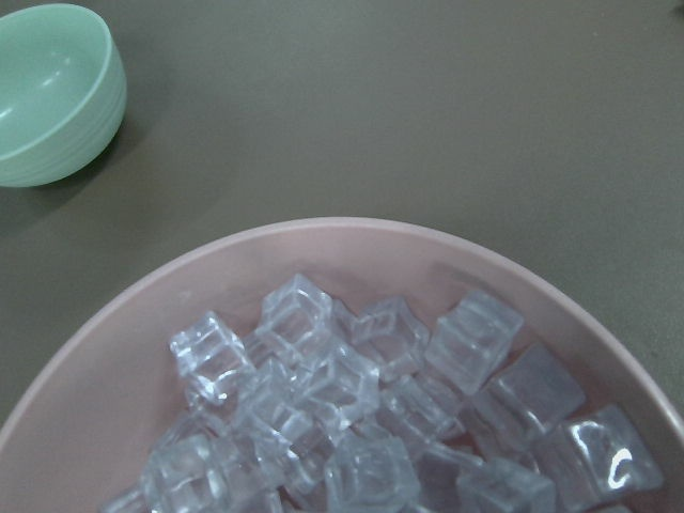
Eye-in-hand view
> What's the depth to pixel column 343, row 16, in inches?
14.2 inches
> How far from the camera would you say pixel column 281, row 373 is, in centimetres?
17.9 centimetres
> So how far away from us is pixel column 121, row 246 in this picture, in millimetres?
300 millimetres
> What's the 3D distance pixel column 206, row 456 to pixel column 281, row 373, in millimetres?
37 millimetres
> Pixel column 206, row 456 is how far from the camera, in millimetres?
168 millimetres
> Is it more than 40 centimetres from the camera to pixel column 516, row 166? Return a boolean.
false
